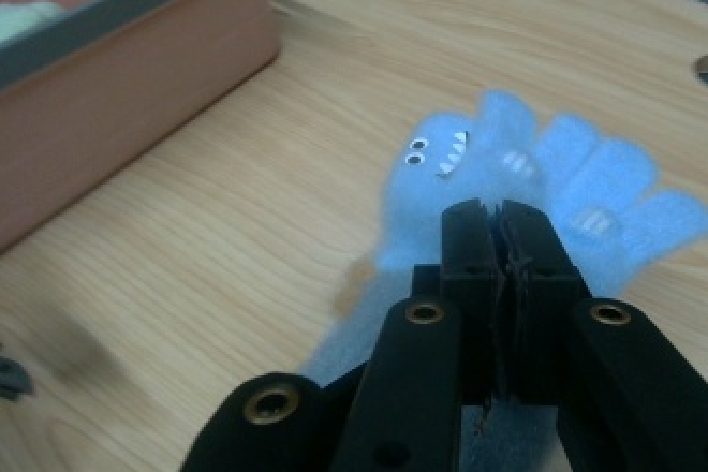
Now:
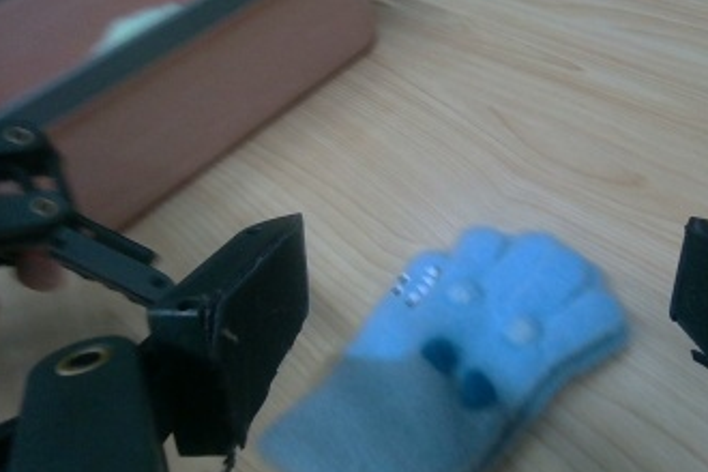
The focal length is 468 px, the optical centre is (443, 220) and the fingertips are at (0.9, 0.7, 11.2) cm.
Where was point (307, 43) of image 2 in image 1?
[212, 53]
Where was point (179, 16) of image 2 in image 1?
[64, 18]
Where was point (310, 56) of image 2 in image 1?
[214, 66]
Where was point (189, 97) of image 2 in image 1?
[83, 109]
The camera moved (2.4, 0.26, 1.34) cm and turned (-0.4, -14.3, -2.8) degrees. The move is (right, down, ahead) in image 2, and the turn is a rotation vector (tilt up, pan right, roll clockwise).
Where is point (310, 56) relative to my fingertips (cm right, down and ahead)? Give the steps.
Match in image 1: (214, 66)
Lens distortion: small
Corrected for the turn = (214, 66) rotated by (0.4, 14.3, 2.8) degrees = (352, 68)
Disparity in x = 352 − 310 = 42 px
Pixels from centre = 352 − 443 = -91 px
Depth = (focal length × move right − pixels from centre × move ahead) / disparity = (468 × 2.4 − (-91) × 1.34) / 42 = (1123.2 − (-121.94)) / 42 = 1245.14 / 42 = 29.6 cm
Right of the camera = (x − centre x) × depth / focal length = (310 − 443) × 29.6 / 468 = -8.4 cm
Down from the camera = (y − centre y) × depth / focal length = (56 − 220) × 29.6 / 468 = -10.4 cm
Offset = (right, down, depth) − fingertips = (-8.4, -10.4, 29.6) − (0.9, 0.7, 11.2) = (-9.3, -11.1, 18.4) cm
Would the fingertips close on that exact spot? no
